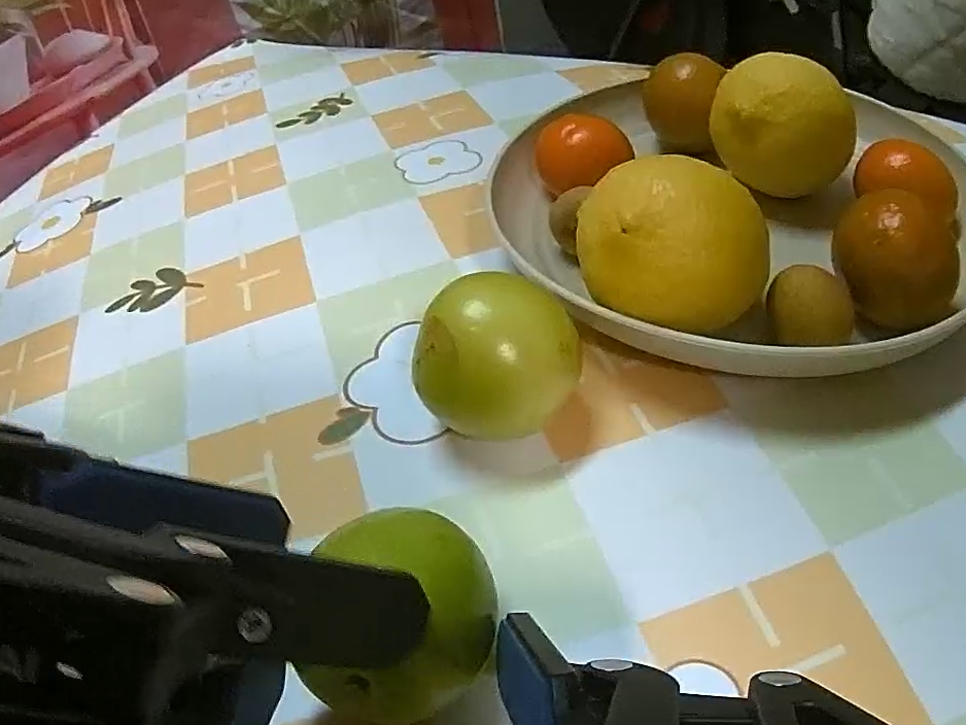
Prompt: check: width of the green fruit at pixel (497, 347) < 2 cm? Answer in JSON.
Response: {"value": false}

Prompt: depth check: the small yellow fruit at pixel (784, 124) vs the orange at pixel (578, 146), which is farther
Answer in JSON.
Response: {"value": "orange"}

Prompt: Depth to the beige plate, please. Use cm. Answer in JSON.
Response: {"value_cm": 25.0}

